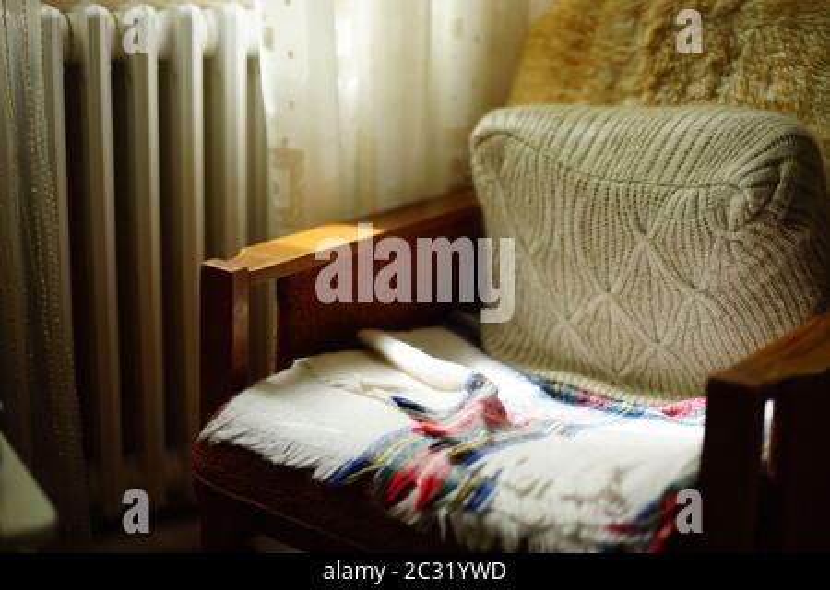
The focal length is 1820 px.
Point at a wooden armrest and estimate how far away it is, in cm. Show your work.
Position in the image: (301, 294)
Endpoints: (201, 349), (478, 209)
Apparent span = sqrt((478 - 201)^2 + (349 - 209)^2) = 310 px
Actual span: about 37.5 cm
Depth = focal length * actual span / apparent span = 1820 * 37.5 / 310 = 220.2 cm
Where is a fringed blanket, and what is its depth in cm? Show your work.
Position in the image: (476, 443)
Endpoints: (237, 399), (690, 483)
Apparent span = sqrt((690 - 237)^2 + (483 - 399)^2) = 461 px
Actual span: about 50.6 cm
Depth = focal length * actual span / apparent span = 1820 * 50.6 / 461 = 199.8 cm
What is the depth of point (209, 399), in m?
2.188
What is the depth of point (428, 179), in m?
2.550
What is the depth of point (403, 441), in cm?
200.1
